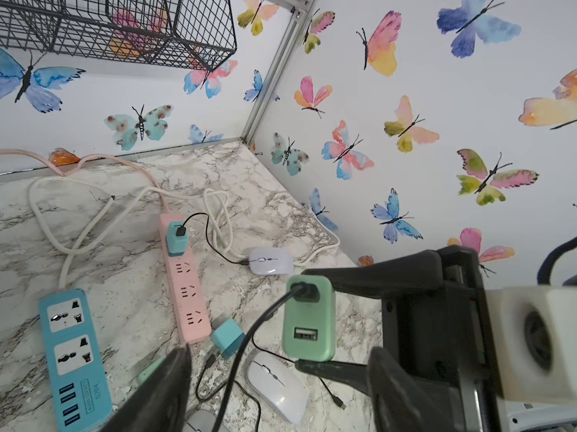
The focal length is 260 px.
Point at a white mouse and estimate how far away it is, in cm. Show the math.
Location: (270, 261)
Opposite edges: (248, 261), (293, 261)
Apparent size = 293 - 248 = 45 px
Actual size ≈ 10.4 cm
Depth = focal length · actual size / apparent size = 260 · 10.4 / 45 = 60.1 cm
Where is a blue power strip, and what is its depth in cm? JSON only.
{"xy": [73, 359], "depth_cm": 31.2}
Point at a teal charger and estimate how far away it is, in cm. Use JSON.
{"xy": [175, 242], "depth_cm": 43.4}
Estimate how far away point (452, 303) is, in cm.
13.9
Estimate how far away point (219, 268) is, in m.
0.521
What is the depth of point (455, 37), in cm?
53.6
